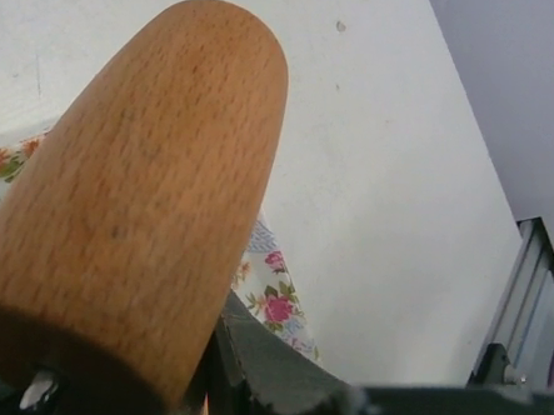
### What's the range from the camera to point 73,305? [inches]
2.4 in.

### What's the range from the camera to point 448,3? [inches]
24.0 in.

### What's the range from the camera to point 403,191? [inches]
18.4 in.

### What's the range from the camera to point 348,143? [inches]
16.3 in.

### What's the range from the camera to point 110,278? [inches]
2.5 in.

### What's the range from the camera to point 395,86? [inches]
19.2 in.

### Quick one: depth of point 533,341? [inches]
25.1 in.

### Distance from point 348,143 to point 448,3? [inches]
11.2 in.

